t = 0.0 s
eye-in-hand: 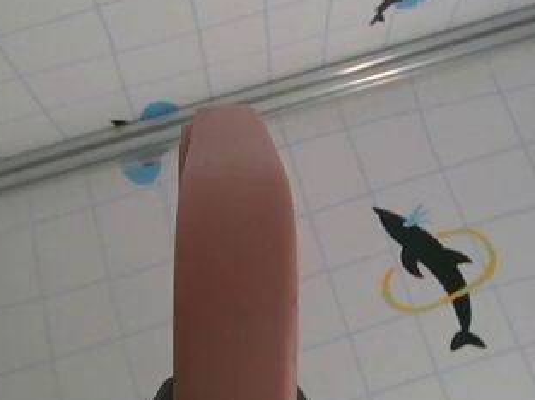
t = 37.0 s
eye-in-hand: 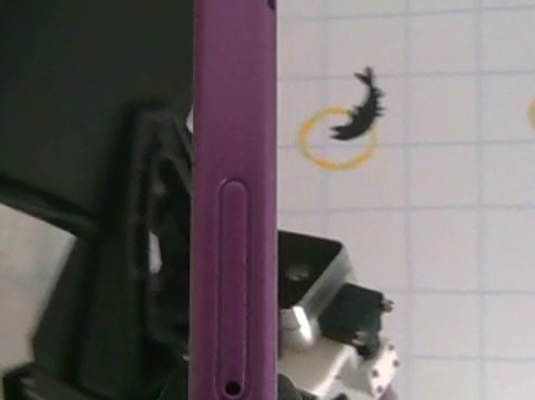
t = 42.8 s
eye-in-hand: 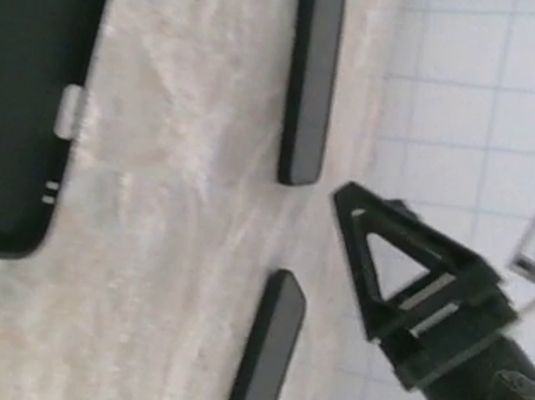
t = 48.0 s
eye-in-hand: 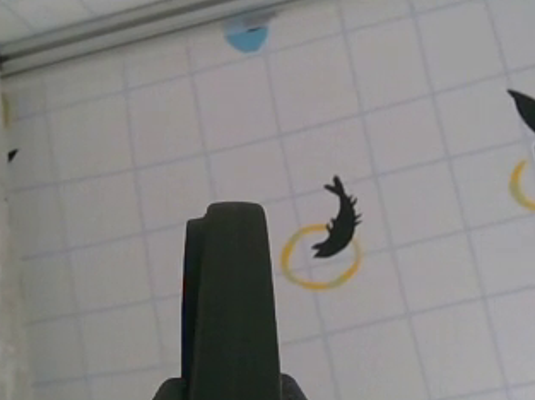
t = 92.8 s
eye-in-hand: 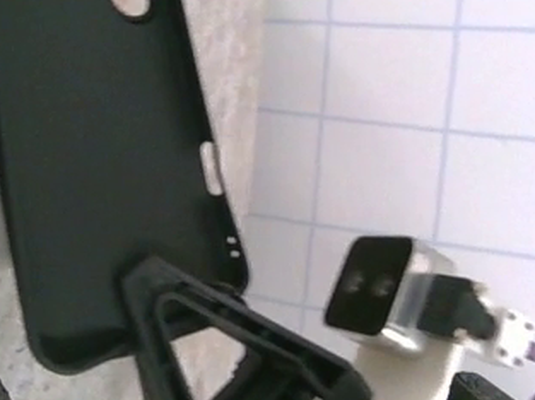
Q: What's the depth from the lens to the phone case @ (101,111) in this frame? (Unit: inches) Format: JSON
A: {"value_in": 8.5}
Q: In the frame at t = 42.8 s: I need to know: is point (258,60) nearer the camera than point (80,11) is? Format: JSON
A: {"value": false}
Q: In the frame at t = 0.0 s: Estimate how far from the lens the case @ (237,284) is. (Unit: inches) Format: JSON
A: {"value_in": 2.5}
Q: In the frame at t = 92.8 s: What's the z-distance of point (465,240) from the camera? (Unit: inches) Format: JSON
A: {"value_in": 18.5}
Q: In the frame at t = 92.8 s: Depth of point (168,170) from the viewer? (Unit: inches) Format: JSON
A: {"value_in": 8.9}
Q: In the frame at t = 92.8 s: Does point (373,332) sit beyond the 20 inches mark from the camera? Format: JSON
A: {"value": false}
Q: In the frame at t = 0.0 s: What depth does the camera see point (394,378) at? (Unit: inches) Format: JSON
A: {"value_in": 28.9}
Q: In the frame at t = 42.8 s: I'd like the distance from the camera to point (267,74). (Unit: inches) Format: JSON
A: {"value_in": 16.1}
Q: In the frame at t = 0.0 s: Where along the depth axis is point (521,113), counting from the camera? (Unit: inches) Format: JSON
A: {"value_in": 32.6}
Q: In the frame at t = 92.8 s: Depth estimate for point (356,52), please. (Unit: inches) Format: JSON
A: {"value_in": 18.7}
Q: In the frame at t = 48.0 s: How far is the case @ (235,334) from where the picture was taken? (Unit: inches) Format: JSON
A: {"value_in": 3.5}
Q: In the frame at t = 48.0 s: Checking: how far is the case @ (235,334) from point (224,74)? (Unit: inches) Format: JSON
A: {"value_in": 26.1}
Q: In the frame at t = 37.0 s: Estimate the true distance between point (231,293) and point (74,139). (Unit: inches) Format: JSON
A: {"value_in": 4.8}
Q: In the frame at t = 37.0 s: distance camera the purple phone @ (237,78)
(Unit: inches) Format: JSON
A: {"value_in": 2.7}
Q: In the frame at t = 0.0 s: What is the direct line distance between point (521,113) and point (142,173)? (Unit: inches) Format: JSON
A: {"value_in": 18.3}
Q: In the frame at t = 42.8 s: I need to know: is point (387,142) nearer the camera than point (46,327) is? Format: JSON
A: {"value": false}
